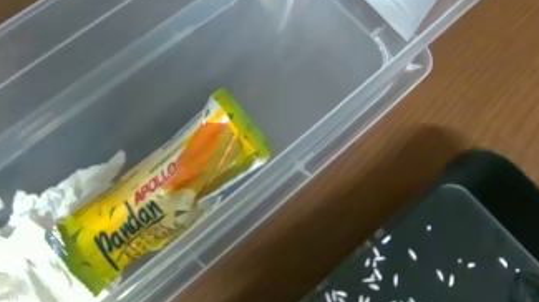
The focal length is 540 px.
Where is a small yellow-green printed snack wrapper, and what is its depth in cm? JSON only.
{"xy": [140, 214], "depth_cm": 30.0}
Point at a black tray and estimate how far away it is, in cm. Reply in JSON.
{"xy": [486, 229], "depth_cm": 32.3}
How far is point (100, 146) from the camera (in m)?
0.335
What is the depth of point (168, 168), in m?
0.311
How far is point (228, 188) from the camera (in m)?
0.313
